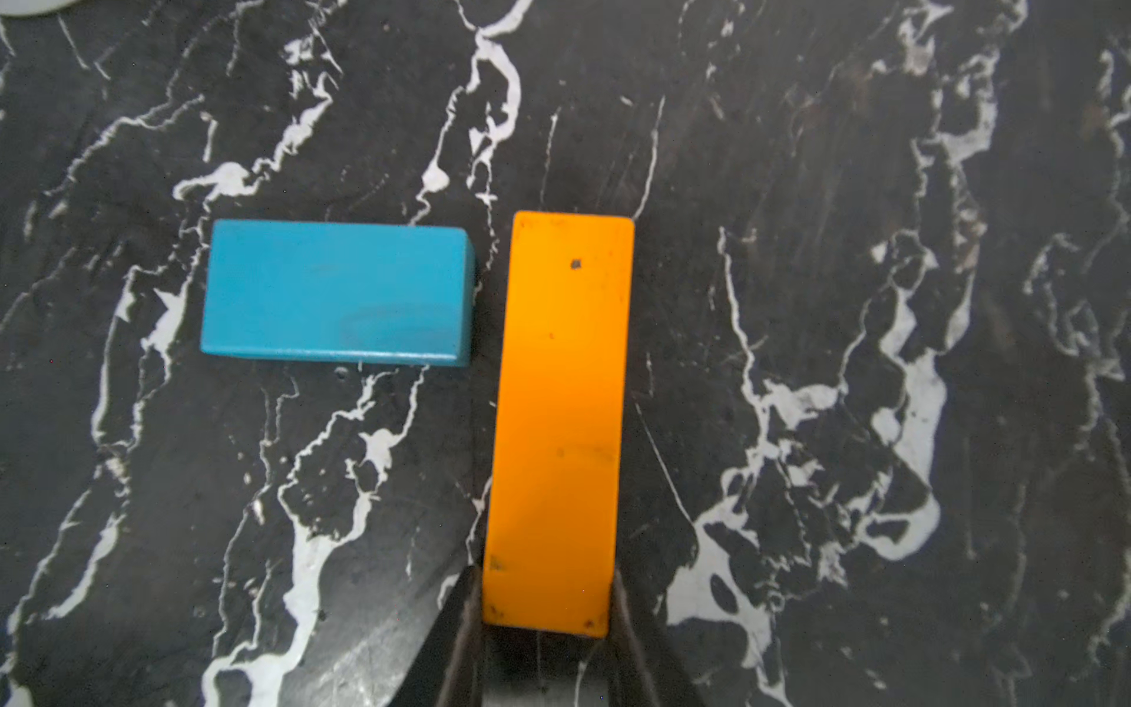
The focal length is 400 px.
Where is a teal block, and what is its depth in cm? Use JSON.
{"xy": [337, 293], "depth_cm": 9.0}
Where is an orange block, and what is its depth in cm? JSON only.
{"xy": [564, 416], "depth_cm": 8.3}
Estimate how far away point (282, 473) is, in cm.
10.0
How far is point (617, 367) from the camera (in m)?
0.08
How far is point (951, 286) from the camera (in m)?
0.11
